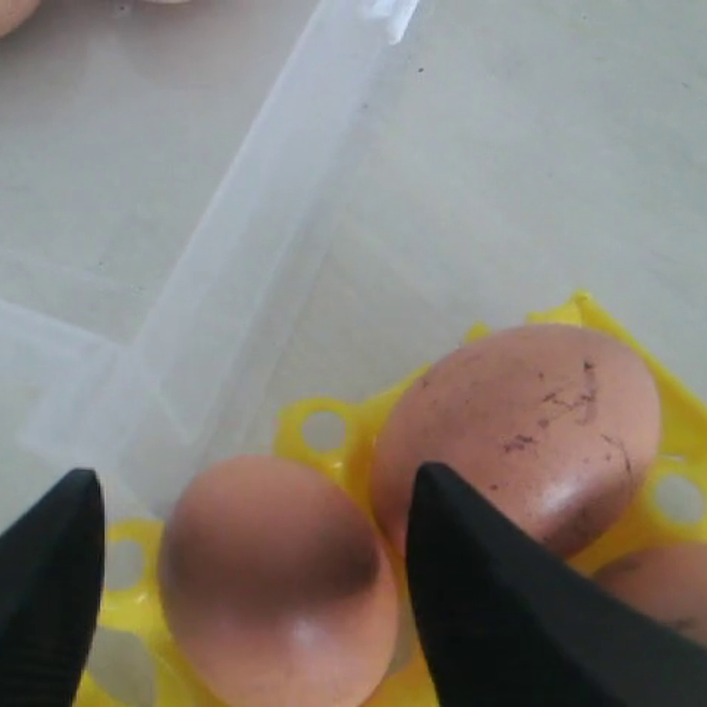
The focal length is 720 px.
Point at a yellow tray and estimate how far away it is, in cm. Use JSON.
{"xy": [694, 460], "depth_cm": 16.9}
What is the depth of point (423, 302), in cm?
21.6
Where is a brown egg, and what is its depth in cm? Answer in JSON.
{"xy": [279, 592], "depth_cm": 12.4}
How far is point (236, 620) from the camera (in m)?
0.124
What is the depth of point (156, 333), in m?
0.219
